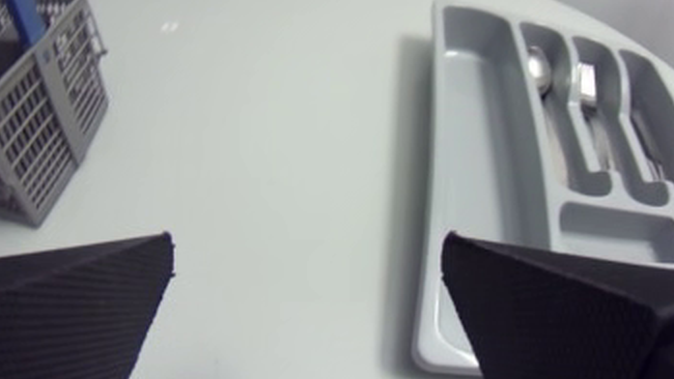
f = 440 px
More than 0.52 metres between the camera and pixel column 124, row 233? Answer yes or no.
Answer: No
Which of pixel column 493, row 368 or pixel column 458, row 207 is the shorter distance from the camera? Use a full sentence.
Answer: Checking pixel column 493, row 368 against pixel column 458, row 207, the one with less depth is pixel column 493, row 368.
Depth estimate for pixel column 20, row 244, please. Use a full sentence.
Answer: The depth of pixel column 20, row 244 is 0.262 metres.
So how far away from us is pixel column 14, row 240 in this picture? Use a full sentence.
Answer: The distance between the lens and pixel column 14, row 240 is 0.263 metres.
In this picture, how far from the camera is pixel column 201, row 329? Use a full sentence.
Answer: The camera is separated from pixel column 201, row 329 by 0.249 metres.
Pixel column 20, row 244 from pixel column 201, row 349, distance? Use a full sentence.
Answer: Pixel column 201, row 349 lies at a distance from pixel column 20, row 244 of about 0.162 metres.
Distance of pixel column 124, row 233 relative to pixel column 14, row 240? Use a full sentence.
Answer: From pixel column 14, row 240 to pixel column 124, row 233 it is 0.093 metres.
